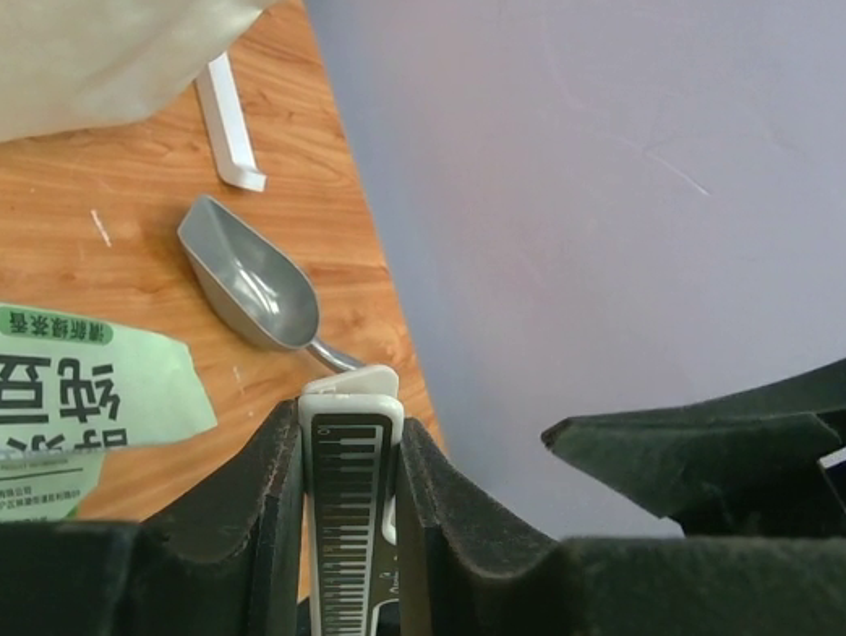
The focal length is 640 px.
Centering the tool tip on the grey metal scoop near 266,299 calls for a sideways translation of 79 millimeters to the left.
Counting only the direction the gripper points, the grey metal scoop near 266,299 is ahead of the jaw tips by 282 millimeters.
